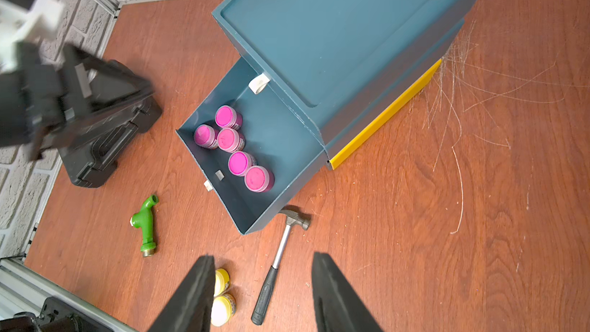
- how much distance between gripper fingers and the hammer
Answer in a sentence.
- I estimate 30.5 cm.
